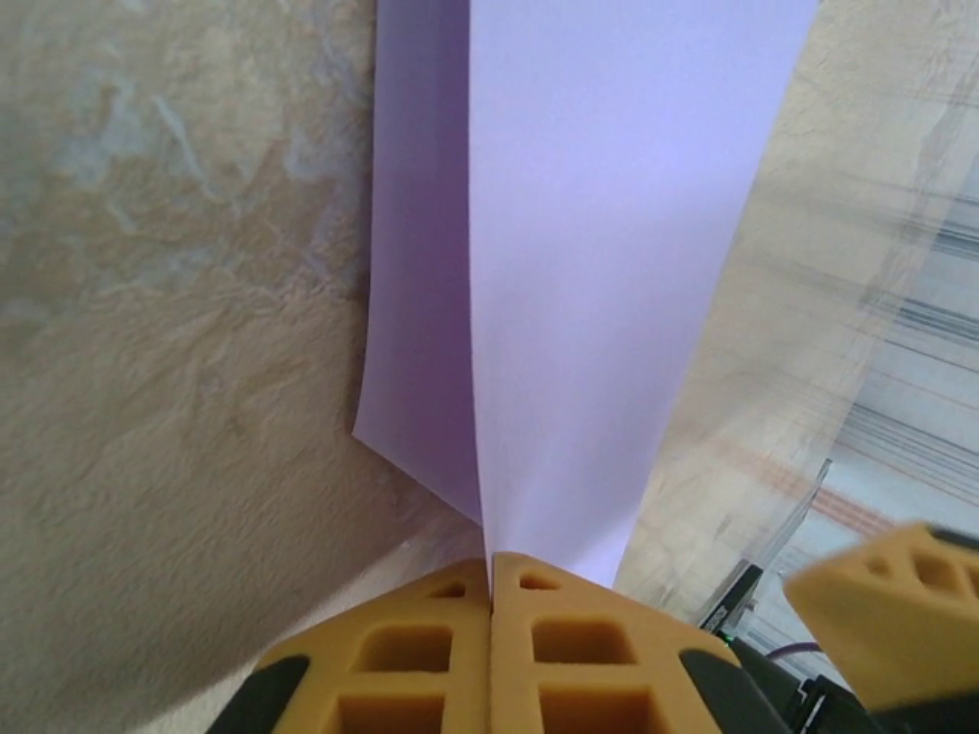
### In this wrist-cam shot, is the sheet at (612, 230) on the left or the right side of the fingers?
right

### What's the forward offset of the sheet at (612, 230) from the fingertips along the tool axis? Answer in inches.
1.4

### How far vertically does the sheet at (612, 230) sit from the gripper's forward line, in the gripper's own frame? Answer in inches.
up by 1.9

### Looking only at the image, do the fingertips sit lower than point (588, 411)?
yes

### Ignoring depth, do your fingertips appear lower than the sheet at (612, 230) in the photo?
yes

